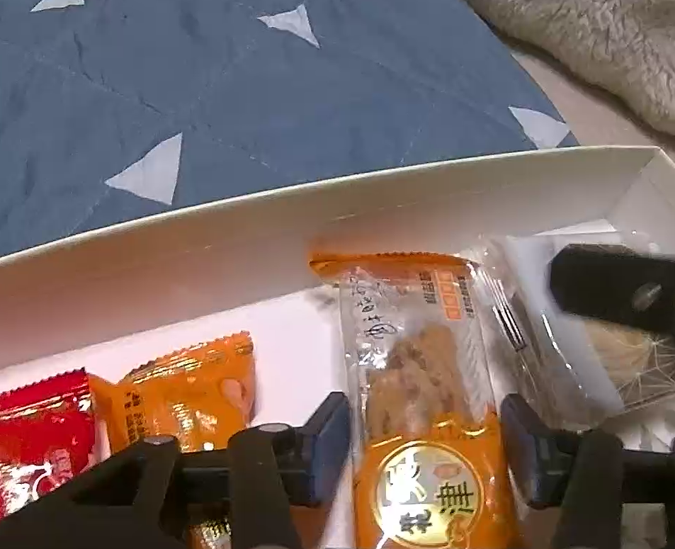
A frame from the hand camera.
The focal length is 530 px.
(1) What depth does the camera see the surface at (631, 304) at?
Solution: Roughly 10.6 cm from the viewpoint.
(2) In terms of distance to the camera, which is greater: the surface at (421, 420) or the surface at (31, 185)?
Solution: I think the surface at (31, 185).
(3) How much distance separates the camera from the surface at (294, 340)?
Solution: That's 18.7 cm.
(4) Camera-to-surface at (302, 283) range?
Solution: 19.6 cm.
